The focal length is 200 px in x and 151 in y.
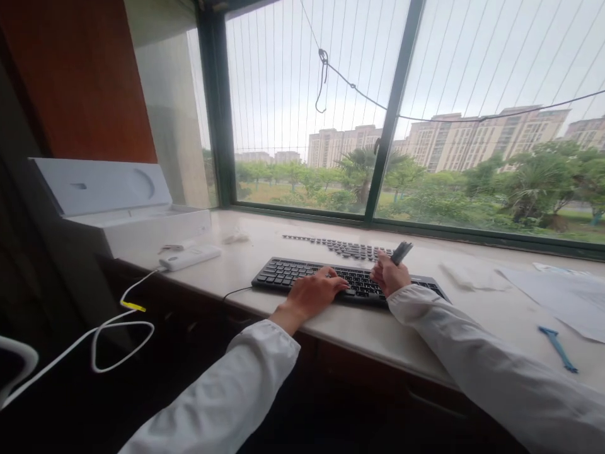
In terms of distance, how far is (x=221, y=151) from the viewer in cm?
117.6

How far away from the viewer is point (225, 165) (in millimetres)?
1209

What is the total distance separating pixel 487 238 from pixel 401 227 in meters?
0.333

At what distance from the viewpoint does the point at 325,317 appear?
14.13 inches

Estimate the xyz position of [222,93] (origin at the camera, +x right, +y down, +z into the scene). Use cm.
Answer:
(-42.5, -93.1, 102.7)

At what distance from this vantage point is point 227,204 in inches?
50.85

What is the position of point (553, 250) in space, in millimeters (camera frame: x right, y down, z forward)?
(965, 120, 738)

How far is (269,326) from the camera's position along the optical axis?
301mm

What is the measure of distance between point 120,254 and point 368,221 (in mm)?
955

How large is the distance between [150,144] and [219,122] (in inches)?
19.43

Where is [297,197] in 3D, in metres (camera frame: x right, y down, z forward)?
(-0.172, -1.292, 6.518)

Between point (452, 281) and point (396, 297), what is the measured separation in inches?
11.46

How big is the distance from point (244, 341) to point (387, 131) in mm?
999

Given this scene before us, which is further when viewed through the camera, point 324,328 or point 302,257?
point 302,257

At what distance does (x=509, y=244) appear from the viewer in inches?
30.25

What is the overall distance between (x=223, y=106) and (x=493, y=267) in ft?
4.984

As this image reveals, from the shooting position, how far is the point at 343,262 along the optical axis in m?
0.602

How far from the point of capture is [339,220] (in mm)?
976

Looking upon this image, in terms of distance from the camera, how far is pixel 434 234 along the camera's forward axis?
2.935 ft
